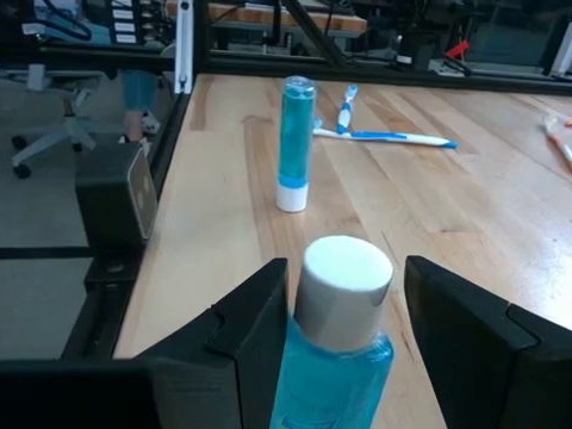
is the camera less than 0.3 m away from the spot at x=536, y=89 No.
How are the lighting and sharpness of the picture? The table is brightly lit with some glare on the right, and the image is a little soft.
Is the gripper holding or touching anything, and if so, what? Its fingers are on either side of a white-capped bottle of blue liquid, but it isn't clear whether they are touching it.
What depth does the camera see the blue bottle at pixel x=341, y=322 at? 0.089 m.
In the actual world, the spot at x=104, y=281 is how far from the blue bottle at pixel x=341, y=322? 0.158 m.
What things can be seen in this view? Bottles of blue liquid, toothbrushes, a wooden tabletop, an office chair, black gripper fingers
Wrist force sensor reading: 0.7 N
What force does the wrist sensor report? 0.7 N
Seen from the camera, which is farther off, the spot at x=179, y=279 or the spot at x=209, y=73? The spot at x=209, y=73.
